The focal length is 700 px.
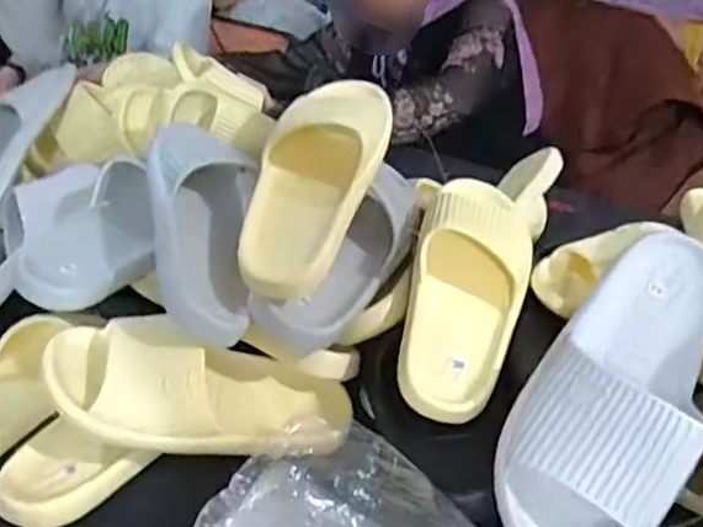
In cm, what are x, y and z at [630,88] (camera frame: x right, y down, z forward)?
(60.0, -37.7, 152.7)

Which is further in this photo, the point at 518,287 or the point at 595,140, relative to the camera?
the point at 595,140

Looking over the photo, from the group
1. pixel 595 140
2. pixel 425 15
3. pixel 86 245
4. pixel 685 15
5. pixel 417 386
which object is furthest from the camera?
pixel 685 15

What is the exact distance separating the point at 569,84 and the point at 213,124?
1058 mm

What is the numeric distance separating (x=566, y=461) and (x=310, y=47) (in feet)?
3.550

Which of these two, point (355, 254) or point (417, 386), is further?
point (355, 254)

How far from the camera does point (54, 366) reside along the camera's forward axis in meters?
0.541

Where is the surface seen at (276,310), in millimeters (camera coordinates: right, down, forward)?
(-60, 38, 559)

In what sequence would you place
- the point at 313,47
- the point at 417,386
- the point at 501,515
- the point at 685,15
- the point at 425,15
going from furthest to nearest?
the point at 685,15 > the point at 313,47 > the point at 425,15 > the point at 417,386 > the point at 501,515

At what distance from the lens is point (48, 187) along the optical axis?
2.329 ft

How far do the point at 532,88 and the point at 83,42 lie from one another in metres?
0.956

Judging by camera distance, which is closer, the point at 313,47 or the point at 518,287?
the point at 518,287

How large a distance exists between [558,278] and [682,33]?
6.609 feet

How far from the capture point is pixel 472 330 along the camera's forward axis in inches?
23.34

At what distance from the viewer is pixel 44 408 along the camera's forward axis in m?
0.586

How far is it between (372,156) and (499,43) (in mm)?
616

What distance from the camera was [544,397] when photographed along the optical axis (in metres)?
0.507

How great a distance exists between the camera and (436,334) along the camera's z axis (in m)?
0.586

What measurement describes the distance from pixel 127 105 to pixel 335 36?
65.9cm

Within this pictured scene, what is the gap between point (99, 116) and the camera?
89.7 centimetres

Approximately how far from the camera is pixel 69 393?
1.759 feet

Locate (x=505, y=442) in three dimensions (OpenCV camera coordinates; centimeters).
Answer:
(11.1, 13.0, 51.1)

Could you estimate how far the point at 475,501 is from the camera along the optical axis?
51.2cm
